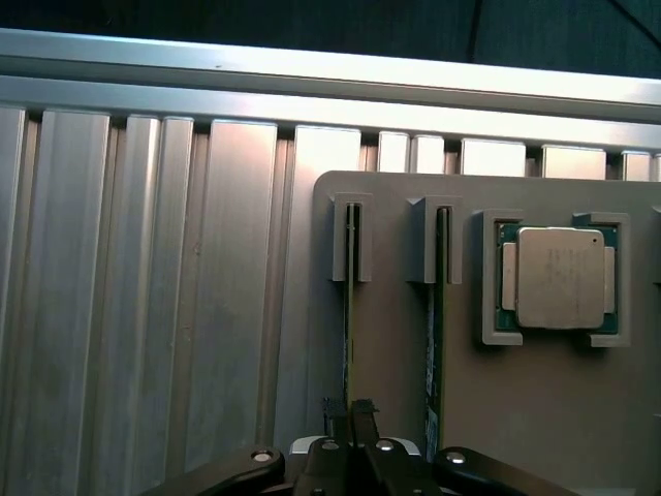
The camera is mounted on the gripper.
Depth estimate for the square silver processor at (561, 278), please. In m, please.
Approx. 0.170 meters
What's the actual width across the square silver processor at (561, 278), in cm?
Approx. 3.8 centimeters
